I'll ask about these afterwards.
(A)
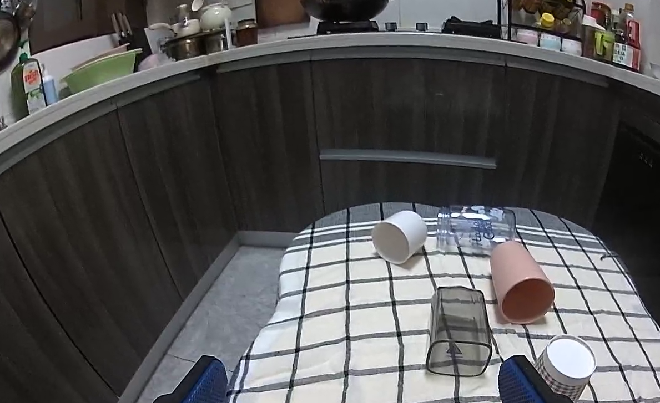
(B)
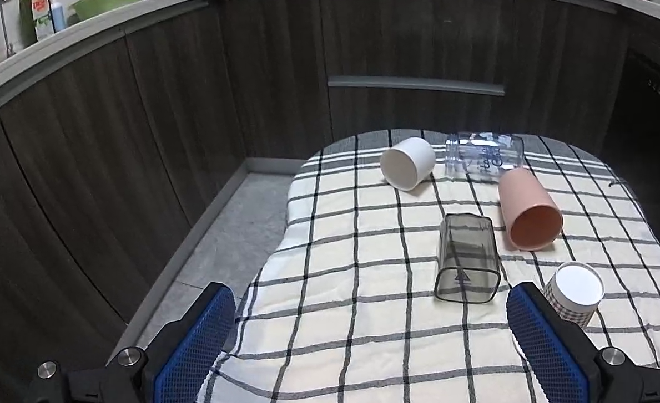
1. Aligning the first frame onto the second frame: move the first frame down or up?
Up
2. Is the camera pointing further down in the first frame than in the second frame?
No
